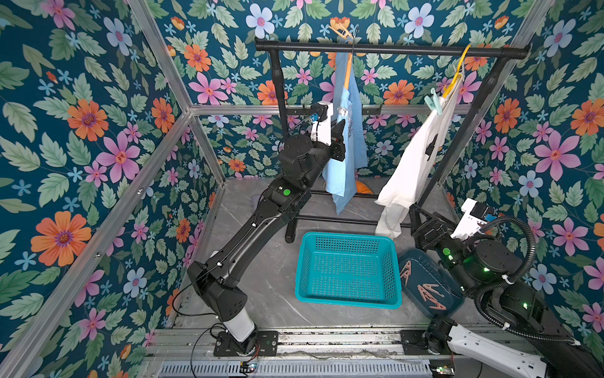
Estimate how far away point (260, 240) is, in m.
0.462
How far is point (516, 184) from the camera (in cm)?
80.2
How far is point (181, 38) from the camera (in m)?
0.765
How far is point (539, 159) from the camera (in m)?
0.719
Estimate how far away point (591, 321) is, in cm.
58.6
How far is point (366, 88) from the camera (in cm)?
90.0
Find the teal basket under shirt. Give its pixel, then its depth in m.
(362, 273), 0.902 m
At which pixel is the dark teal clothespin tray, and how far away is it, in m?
(423, 277), 0.890 m
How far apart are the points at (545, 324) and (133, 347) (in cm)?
102.5
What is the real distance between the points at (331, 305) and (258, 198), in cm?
59.3
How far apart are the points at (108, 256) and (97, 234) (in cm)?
8.9
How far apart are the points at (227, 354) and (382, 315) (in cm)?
52.9
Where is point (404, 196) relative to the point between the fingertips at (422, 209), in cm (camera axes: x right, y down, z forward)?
0.7, -3.5, 14.4
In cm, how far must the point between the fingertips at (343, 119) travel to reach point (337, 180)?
16.6
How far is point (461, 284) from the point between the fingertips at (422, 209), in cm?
19.2
